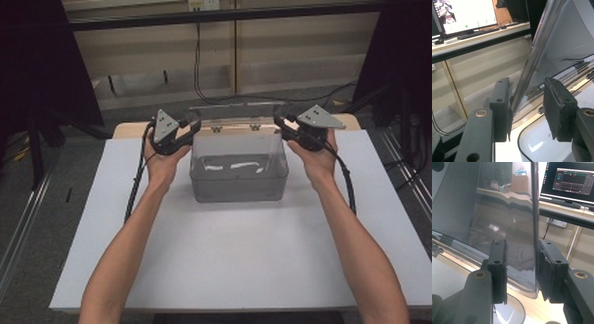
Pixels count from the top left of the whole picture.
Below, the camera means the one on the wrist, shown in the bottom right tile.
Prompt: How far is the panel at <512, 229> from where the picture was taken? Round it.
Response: The panel at <512, 229> sits about 10cm away.

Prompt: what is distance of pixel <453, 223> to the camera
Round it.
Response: 16cm from the camera.

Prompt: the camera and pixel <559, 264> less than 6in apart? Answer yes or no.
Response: Yes

